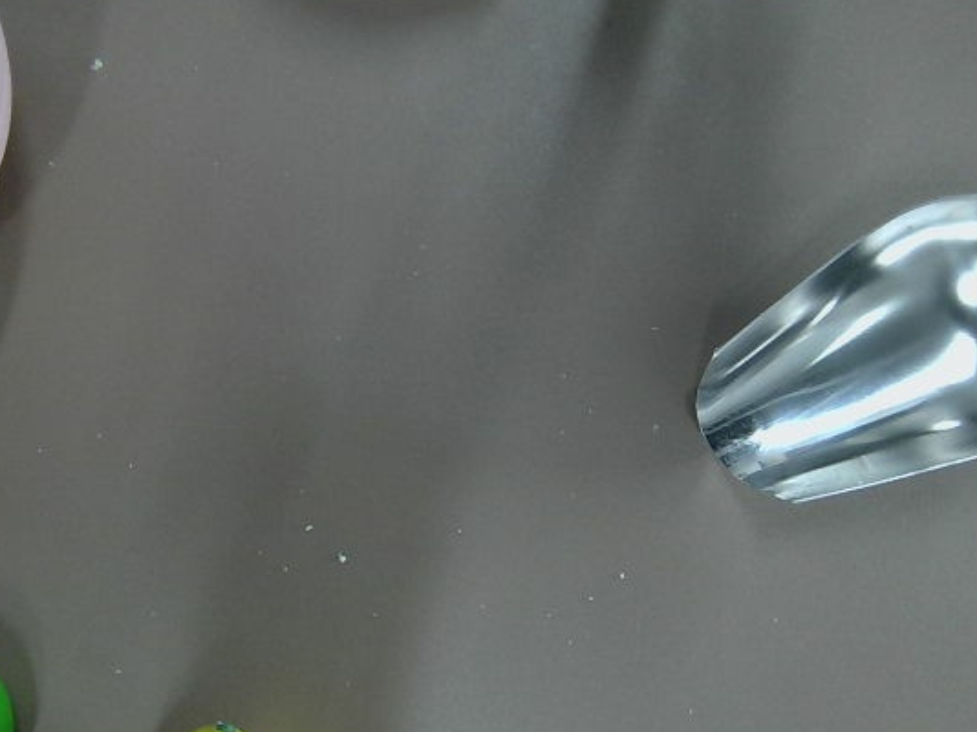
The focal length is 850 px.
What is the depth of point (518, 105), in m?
0.374
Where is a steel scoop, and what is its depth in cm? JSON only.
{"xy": [866, 379], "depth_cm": 33.7}
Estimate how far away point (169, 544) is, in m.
0.364
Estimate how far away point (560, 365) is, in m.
0.364
